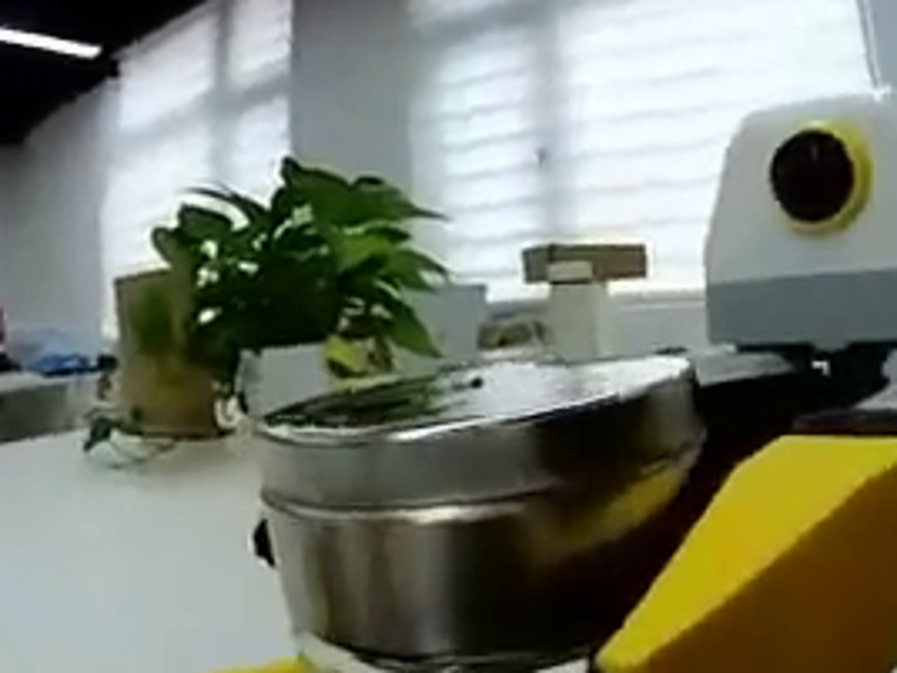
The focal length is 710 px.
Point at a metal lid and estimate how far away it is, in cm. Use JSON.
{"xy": [493, 430], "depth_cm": 6.1}
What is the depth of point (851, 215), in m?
0.147
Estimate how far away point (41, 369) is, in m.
2.671
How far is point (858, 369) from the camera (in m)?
0.151
